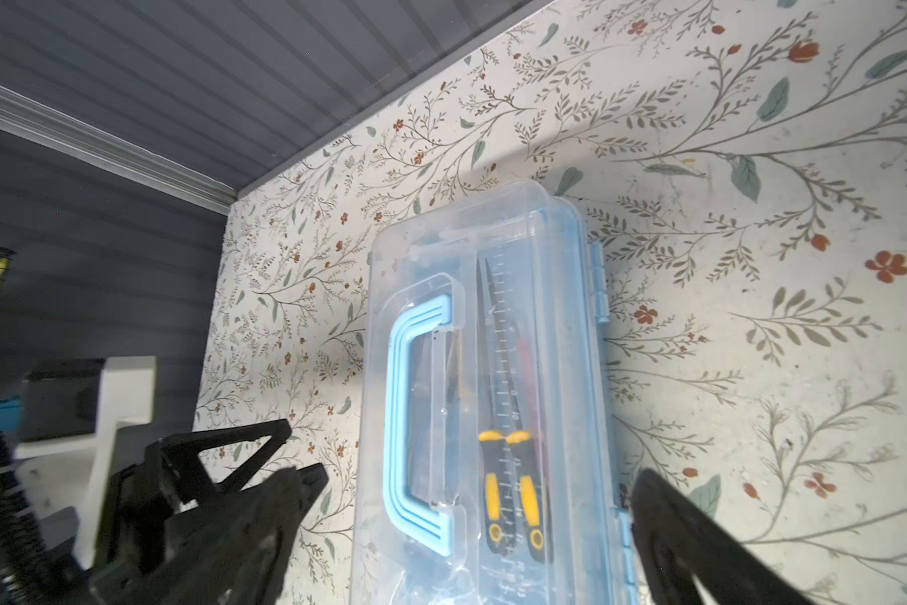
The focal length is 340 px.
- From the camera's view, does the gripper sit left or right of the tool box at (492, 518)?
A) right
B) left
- B) left
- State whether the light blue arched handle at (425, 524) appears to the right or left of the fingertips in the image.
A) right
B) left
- B) left
